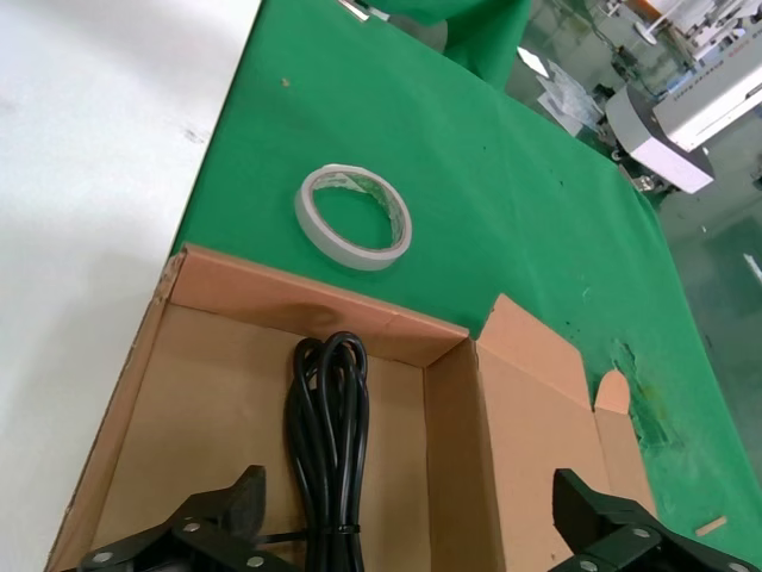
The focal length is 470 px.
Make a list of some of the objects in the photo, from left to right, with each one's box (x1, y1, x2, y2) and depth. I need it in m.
- brown cardboard box: [50, 248, 652, 572], 0.275 m
- black coiled cable: [286, 331, 369, 572], 0.245 m
- white tape roll: [295, 164, 412, 271], 0.330 m

